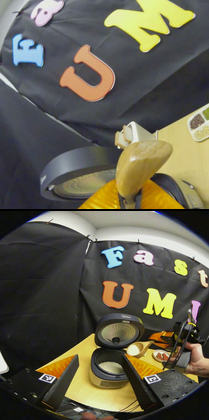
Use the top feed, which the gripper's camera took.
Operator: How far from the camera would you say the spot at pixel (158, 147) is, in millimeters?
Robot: 79 millimeters.
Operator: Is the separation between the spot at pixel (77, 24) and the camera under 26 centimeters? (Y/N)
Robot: N.
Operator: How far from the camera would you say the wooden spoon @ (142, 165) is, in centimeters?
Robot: 7.5 centimeters.
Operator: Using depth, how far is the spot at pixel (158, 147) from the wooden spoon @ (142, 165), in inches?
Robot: 0.7 inches.
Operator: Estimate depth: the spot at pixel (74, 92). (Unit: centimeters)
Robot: 75.9 centimeters.
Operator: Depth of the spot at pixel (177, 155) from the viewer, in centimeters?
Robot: 45.0 centimeters.
